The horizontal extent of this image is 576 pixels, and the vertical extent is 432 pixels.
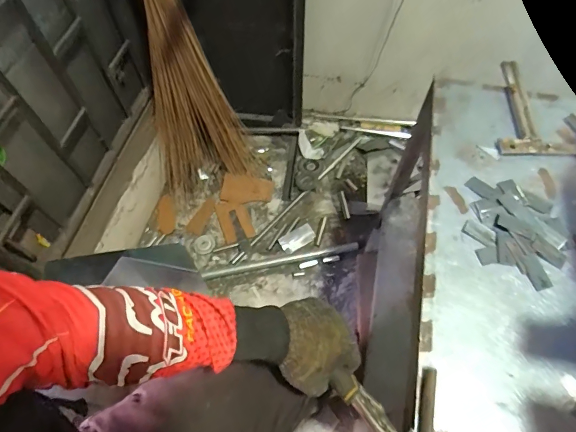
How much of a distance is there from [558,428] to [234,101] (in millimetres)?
1063

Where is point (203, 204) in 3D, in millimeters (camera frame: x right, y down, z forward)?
(-251, -35, 1139)

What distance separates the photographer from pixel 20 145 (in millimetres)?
774

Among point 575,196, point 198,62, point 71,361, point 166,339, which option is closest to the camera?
point 71,361

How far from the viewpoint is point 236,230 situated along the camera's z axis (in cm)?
111.1

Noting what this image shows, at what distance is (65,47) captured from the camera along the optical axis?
79.6 cm

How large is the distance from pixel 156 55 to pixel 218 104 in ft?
0.674

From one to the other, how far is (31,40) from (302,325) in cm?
74.0

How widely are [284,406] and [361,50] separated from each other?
1.000 meters

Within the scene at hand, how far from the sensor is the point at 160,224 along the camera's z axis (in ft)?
3.759

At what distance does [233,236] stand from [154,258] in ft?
1.270

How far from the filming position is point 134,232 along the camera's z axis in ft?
3.501

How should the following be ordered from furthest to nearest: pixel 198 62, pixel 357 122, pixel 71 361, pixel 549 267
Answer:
pixel 357 122
pixel 198 62
pixel 549 267
pixel 71 361

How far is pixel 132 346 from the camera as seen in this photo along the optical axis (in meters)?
0.331

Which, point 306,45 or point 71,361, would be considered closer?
point 71,361

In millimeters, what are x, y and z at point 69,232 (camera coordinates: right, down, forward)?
(-522, 40, 920)

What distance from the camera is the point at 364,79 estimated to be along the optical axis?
3.859 feet

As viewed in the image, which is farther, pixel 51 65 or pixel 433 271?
pixel 51 65

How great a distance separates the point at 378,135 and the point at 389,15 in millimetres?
371

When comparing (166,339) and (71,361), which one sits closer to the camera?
(71,361)

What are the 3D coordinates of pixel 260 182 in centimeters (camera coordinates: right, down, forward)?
(-8.3, -10.3, 116.7)

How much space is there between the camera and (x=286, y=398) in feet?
1.587

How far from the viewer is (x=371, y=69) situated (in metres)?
1.146
